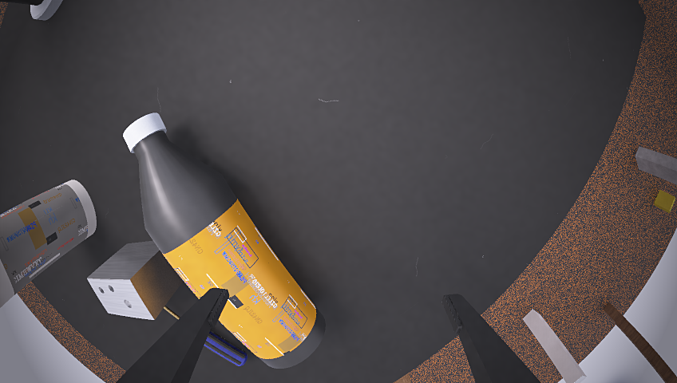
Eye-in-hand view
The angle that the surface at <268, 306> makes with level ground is 44°.
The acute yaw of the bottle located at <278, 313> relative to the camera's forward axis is 26°.
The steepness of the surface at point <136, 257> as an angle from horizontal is 90°.
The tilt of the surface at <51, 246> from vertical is 0°.
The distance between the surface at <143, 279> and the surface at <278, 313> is 11.2 centimetres.
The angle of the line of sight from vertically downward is 19°.
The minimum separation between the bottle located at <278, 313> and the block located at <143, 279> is 3.1 centimetres.
